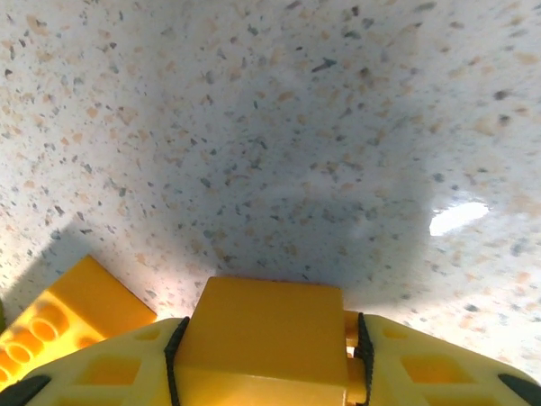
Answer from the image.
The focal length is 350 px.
From this vantage point, how far off is the oblong yellow brick at (62, 316)?
around 9.8 centimetres
Work out which of the spot at (253, 396) and the spot at (388, 316) is closer to the camera.
the spot at (253, 396)
What distance is the spot at (488, 293) from the camera at?
around 9.4 centimetres
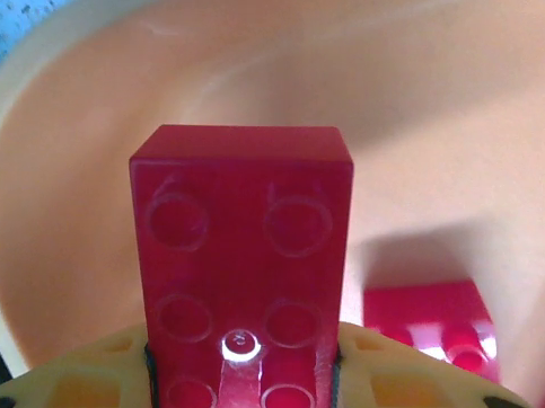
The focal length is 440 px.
From this vantage point, how far off is the spot at (164, 337)?
around 7.2 centimetres
Work out which of the spot at (325, 254) and the spot at (47, 196) is closer to the camera.
the spot at (325, 254)
What distance is the oblong red brick at (242, 248) from the camera at?
around 6.6 centimetres
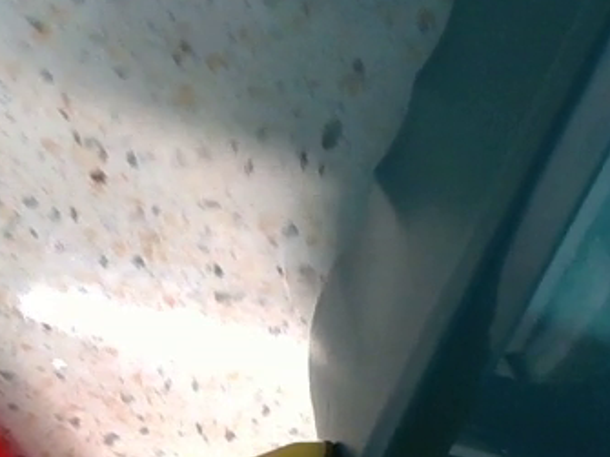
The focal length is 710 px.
From this vantage point, how far off is the spot at (332, 448)?
around 8.7 centimetres
Work out which of the spot at (255, 335) and the spot at (561, 88) is closer to the camera.
the spot at (561, 88)
What distance is the spot at (37, 408) from the camera at?
around 14.2 centimetres
